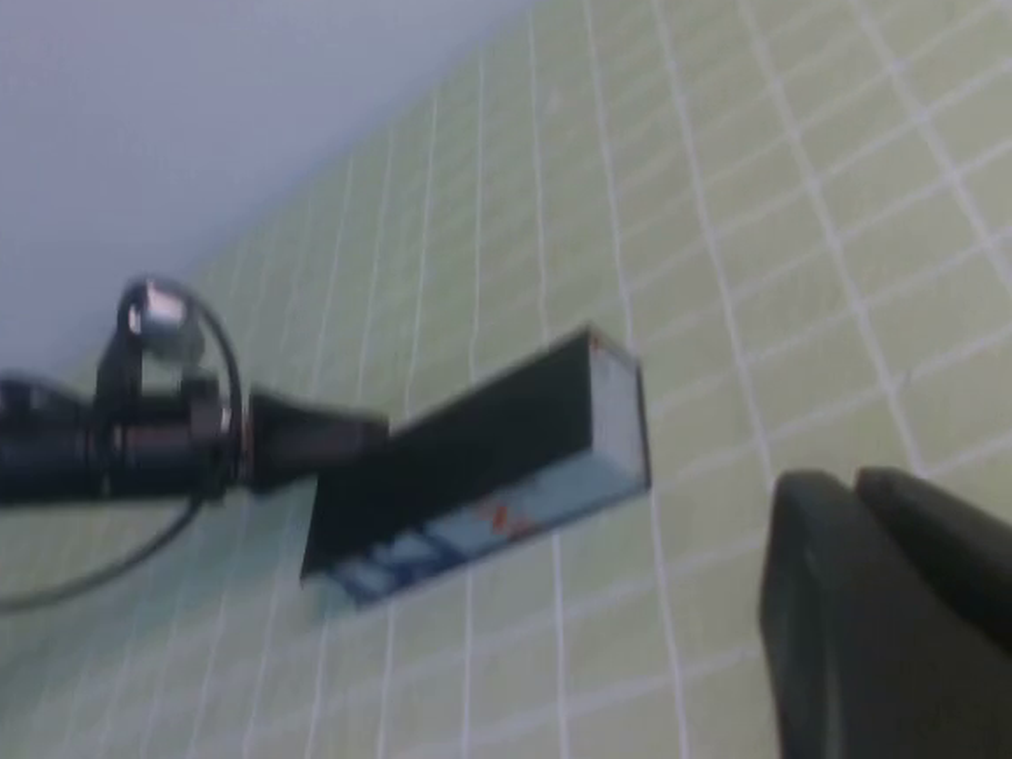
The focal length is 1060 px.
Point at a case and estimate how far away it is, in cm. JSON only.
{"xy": [486, 453], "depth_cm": 44.8}
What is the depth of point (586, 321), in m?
0.523
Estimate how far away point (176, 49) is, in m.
0.835
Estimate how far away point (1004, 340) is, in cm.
34.7
